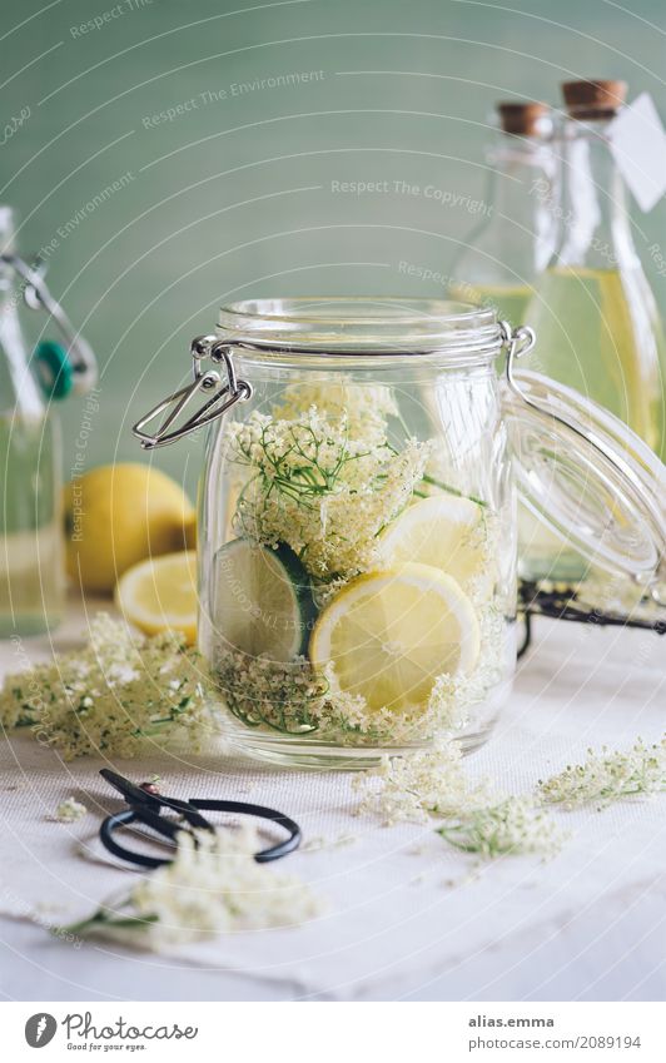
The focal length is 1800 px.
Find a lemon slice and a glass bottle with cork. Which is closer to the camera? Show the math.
Lemon slice: at (397, 635), depth: about 60.9 cm
Glass bottle with cork: at (511, 217), depth: about 88.1 cm
Comparison: 60.9 < 88.1
Closer to the camera: lemon slice
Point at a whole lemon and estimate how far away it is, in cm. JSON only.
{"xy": [122, 521], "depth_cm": 86.6}
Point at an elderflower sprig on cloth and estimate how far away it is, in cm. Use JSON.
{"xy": [202, 897], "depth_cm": 53.0}
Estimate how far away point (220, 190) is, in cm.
95.5
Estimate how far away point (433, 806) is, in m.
0.600
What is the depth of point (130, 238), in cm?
95.7
